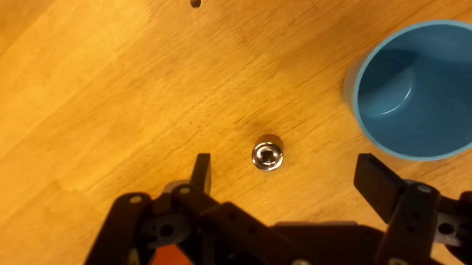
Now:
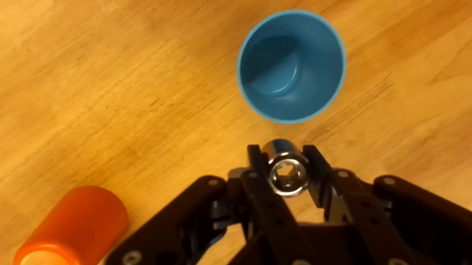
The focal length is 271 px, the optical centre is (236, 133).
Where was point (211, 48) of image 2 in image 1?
[307, 62]
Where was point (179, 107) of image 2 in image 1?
[265, 127]
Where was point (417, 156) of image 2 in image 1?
out of view
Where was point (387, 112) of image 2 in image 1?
out of view
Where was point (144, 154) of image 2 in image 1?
[224, 173]
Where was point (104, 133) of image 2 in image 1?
[186, 149]
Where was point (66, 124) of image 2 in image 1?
[150, 139]
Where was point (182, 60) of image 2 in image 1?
[272, 76]
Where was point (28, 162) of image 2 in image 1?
[114, 172]
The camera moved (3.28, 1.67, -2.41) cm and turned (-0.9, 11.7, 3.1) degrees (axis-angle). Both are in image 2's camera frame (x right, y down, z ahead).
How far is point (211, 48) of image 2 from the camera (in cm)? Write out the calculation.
Match in image 1: (307, 62)
Lens distortion: small
With the camera's turn undone = (307, 62) rotated by (0.9, -11.7, -3.1) degrees = (246, 57)
Parallax in x = 246 - 211 = 35 px
Pixels from centre = 246 - 236 = 10 px
Depth = (focal length · move right - pixels from centre · move ahead) / parallax = (271 · 3.28 - 10 · (-2.41)) / 35 = (888.88 - (-24.1)) / 35 = 912.98 / 35 = 26.1 cm
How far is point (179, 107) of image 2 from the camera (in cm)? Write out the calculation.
Match in image 1: (265, 127)
Lens distortion: small
With the camera's turn undone = (265, 127) rotated by (0.9, -11.7, -3.1) degrees = (209, 123)
Parallax in x = 209 - 179 = 30 px
Pixels from centre = 209 - 236 = -27 px
Depth = (focal length · move right - pixels from centre · move ahead) / parallax = (271 · 3.28 - (-27) · (-2.41)) / 30 = (888.88 - 65.07) / 30 = 823.81 / 30 = 27.5 cm
